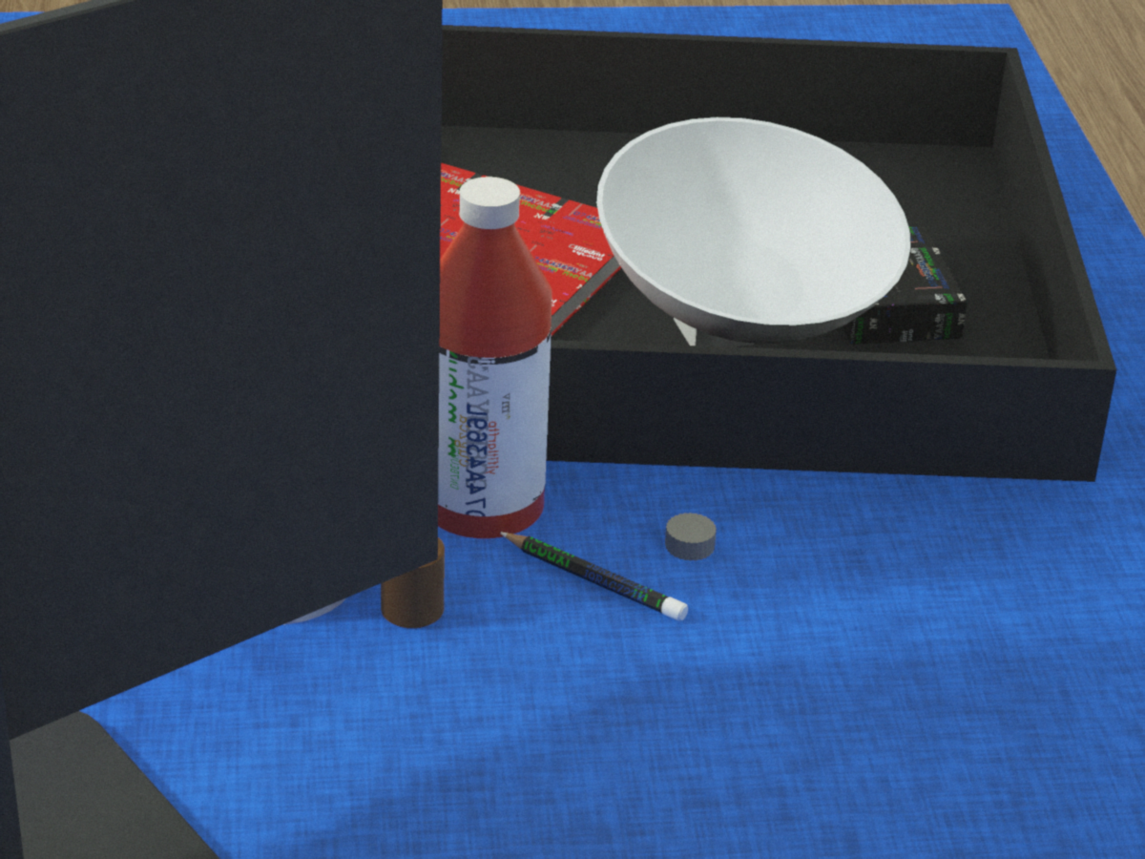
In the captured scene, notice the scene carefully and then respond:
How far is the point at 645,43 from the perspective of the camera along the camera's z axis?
5.464 ft

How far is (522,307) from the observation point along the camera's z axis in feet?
4.096

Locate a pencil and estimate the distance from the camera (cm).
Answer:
(599, 576), 128.4 cm

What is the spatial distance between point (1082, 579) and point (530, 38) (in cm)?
57.6

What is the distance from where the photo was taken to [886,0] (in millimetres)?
3831

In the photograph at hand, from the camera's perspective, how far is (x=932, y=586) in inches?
51.19

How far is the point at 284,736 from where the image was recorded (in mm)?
1184

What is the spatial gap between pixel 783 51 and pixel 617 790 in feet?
2.203

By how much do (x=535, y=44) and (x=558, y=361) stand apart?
393mm

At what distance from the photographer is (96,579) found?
1.045 m

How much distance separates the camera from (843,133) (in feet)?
5.583

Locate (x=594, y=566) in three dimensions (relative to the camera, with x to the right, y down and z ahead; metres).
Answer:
(0.012, 0.071, 1.289)

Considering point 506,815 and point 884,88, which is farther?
point 884,88

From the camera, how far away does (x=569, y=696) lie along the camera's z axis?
121.6 centimetres

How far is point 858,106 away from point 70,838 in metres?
0.824

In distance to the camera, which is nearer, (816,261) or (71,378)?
(71,378)

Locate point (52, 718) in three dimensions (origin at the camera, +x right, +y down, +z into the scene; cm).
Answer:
(-22.4, 12.5, 106.7)

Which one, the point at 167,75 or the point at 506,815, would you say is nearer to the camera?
the point at 167,75

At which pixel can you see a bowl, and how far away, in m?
(751, 228), 1.493 m
